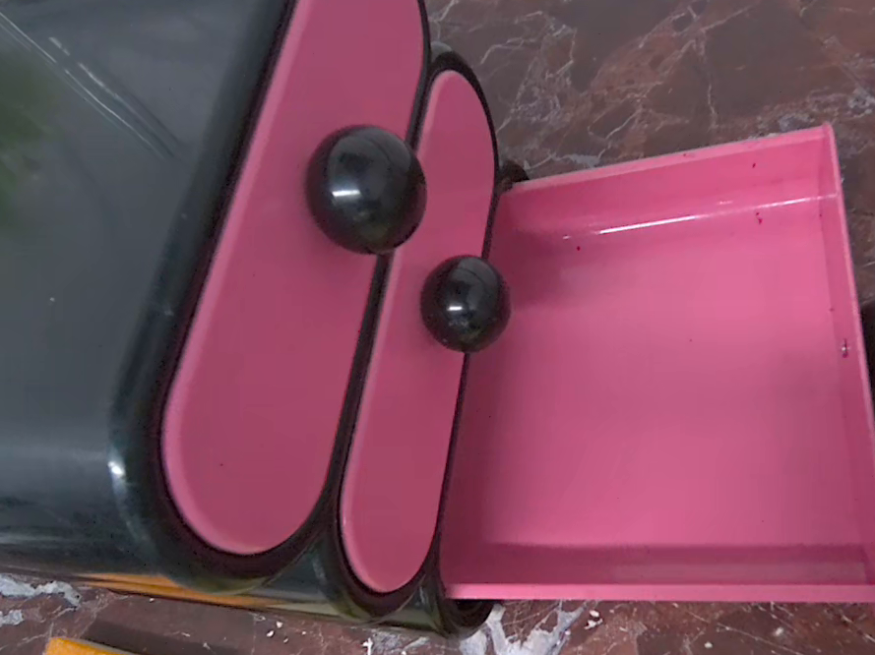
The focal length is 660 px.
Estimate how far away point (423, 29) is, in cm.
22.5
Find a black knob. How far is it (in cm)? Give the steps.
Pixel: (365, 168)
Edges: (309, 187), (424, 192)
Span in pixels = √((424 - 309)² + (192 - 187)²) = 115 px
Real span ≈ 2.9 cm
Depth = focal length · real span / span in pixels = 660 · 2.9 / 115 = 16.6 cm
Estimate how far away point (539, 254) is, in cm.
32.5
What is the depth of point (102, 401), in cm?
13.3
